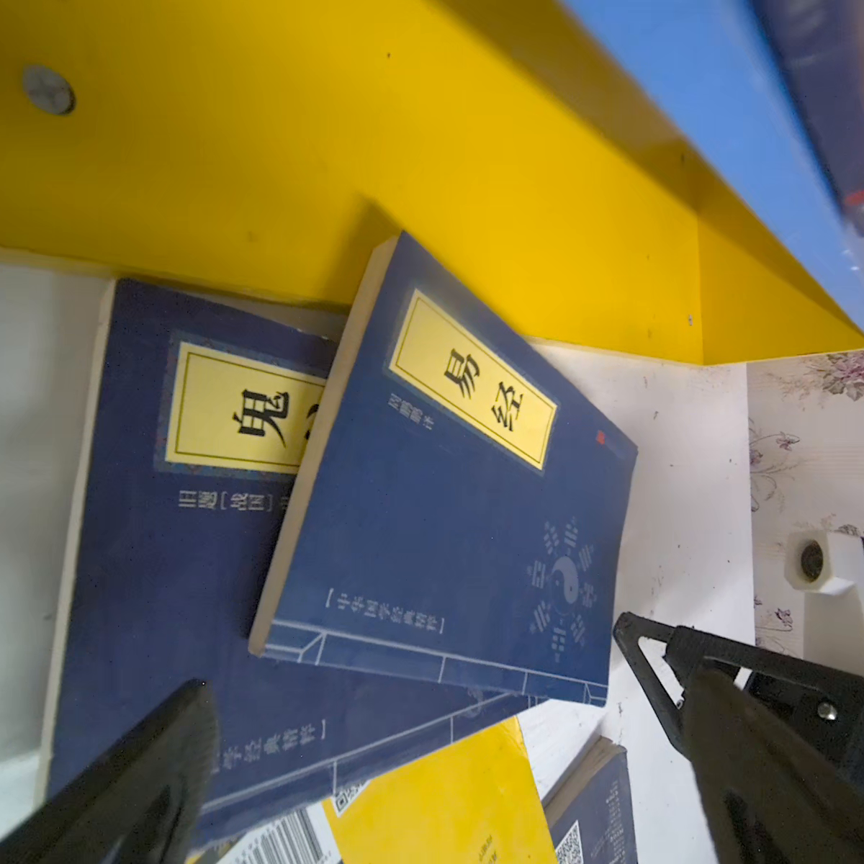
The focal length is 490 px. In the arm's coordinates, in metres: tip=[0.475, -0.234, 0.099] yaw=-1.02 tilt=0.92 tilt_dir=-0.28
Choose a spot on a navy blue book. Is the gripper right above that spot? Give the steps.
Navy blue book: at (449, 547)
Going straight down, the gripper lands at: (312, 640)
Gap right in the picture ≈ 0.055 m
Gap up in the picture ≈ 0.018 m
Picture right, in the arm's axes = (cos(yaw), sin(yaw)) = (cos(-1.02), sin(-1.02)) = (0.523, -0.852)
Picture up, in the arm's axes = (-sin(yaw), cos(yaw)) = (0.852, 0.523)
Move = gap right × picture right + gap up × picture up = 0.055 × (0.523, -0.852) + 0.018 × (0.852, 0.523) = (0.044, -0.037) m
Target = tip + move = (0.475, -0.234) + (0.044, -0.037) = (0.519, -0.271) m
Length of the move = √(0.044² + (-0.037)²) = 0.057 m
Lined up (within 0.02 m)? 0.057 ≥ 0.02, so no
